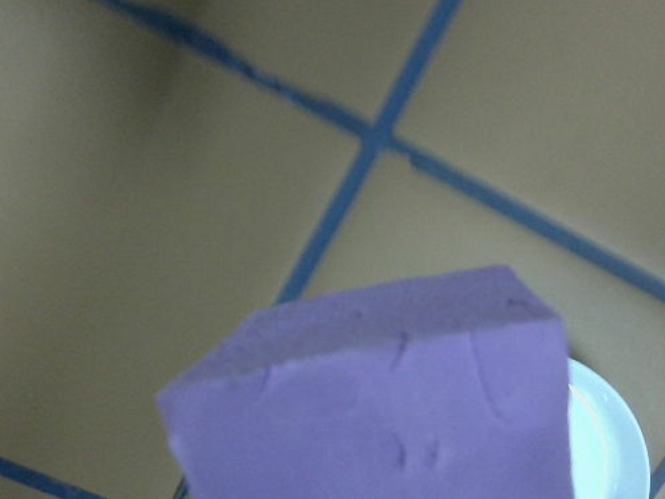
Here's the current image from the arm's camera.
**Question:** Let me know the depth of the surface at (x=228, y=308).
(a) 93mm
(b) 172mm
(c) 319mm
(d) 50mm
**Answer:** c

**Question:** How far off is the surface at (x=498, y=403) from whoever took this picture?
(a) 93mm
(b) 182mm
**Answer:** a

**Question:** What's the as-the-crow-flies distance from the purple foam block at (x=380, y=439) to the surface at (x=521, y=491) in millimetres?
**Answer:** 24mm

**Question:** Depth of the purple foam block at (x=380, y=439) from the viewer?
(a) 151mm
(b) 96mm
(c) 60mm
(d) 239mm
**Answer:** b

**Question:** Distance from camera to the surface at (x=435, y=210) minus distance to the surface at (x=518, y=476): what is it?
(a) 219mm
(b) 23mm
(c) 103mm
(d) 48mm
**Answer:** a

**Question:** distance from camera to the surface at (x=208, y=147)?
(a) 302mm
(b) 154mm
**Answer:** a

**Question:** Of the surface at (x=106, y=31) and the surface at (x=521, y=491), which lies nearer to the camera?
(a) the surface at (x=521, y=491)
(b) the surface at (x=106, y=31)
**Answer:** a

